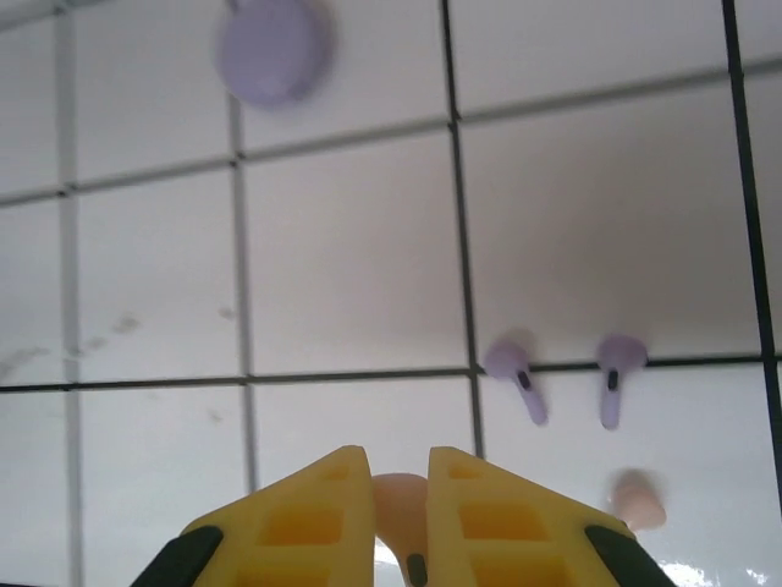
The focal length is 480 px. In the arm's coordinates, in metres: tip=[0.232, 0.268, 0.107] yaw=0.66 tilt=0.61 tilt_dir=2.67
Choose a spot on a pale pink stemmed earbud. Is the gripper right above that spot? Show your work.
Pale pink stemmed earbud: pixel (400, 508)
Where the gripper would land: (470, 405)
Offset right in the image ≈ 0.000 m
Offset up in the image ≈ -0.005 m
Image right, in the arm's axes = (cos(yaw), sin(yaw)) = (cos(0.66), sin(0.66)) = (0.790, 0.613)
Image up, in the arm's axes = (-sin(yaw), cos(yaw)) = (-0.613, 0.790)
Move = offset right × image right + offset up × image up = 0.000 × (0.790, 0.613) + (-0.005) × (-0.613, 0.790) = (0.003, -0.004) m
Target = tip + move = (0.232, 0.268) + (0.003, -0.004) = (0.235, 0.264) m
Distance to move = √(0.003² + (-0.004)²) = 0.005 m
Lined up (within 0.02 m)? 0.005 < 0.02, so yes
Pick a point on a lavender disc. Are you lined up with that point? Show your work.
Lavender disc: pixel (273, 49)
Where the gripper would land: (470, 405)
Offset right in the image ≈ -0.072 m
Offset up in the image ≈ 0.145 m
Image right, in the arm's axes = (cos(yaw), sin(yaw)) = (cos(0.66), sin(0.66)) = (0.790, 0.613)
Image up, in the arm's axes = (-sin(yaw), cos(yaw)) = (-0.613, 0.790)
Move = offset right × image right + offset up × image up = -0.072 × (0.790, 0.613) + 0.145 × (-0.613, 0.790) = (-0.146, 0.070) m
Target = tip + move = (0.232, 0.268) + (-0.146, 0.070) = (0.086, 0.338) m
Distance to move = √((-0.146)² + 0.070²) = 0.162 m
Lined up (within 0.02 m)? 0.162 ≥ 0.02, so no
